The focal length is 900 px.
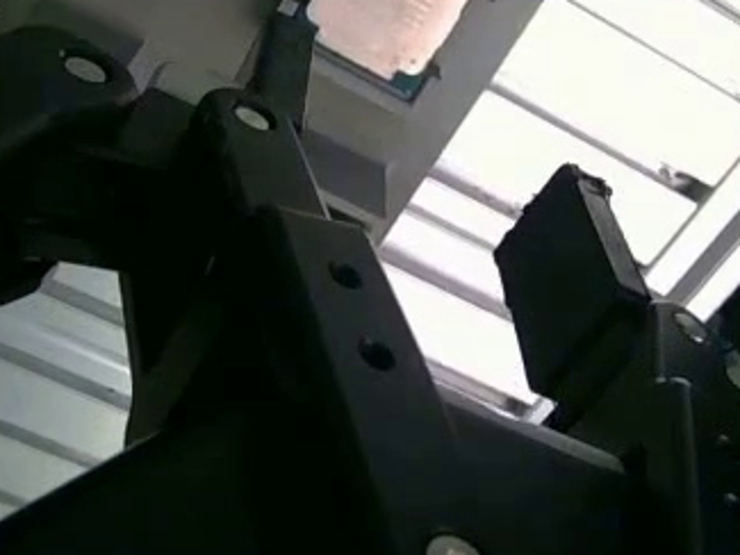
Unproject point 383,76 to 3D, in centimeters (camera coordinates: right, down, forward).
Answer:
(0.4, -6.5, 28.7)

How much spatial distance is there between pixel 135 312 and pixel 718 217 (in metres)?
0.282

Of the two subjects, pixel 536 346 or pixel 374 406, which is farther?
pixel 536 346

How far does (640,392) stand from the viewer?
10.9cm

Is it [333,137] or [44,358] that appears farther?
[44,358]

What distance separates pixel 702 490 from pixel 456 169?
248 millimetres

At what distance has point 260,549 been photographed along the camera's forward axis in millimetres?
69

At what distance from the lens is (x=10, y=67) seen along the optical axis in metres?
0.097

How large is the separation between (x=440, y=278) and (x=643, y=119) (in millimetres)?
97

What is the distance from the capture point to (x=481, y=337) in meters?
0.370

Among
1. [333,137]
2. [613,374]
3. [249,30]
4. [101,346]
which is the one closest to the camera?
[613,374]

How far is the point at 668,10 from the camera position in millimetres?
296

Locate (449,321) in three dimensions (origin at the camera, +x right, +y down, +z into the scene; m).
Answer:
(0.032, 0.017, 0.366)

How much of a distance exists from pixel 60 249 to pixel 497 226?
0.836ft

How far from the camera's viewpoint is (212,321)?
0.094m

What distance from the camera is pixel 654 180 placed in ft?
1.088

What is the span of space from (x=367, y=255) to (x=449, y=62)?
0.220m

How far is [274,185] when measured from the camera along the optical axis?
0.099 metres

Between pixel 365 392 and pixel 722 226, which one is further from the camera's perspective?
pixel 722 226

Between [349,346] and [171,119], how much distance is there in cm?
5.0

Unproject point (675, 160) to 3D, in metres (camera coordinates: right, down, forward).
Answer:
(0.111, -0.043, 0.326)

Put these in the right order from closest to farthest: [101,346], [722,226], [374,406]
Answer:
[374,406] < [722,226] < [101,346]

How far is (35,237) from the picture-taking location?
100 mm
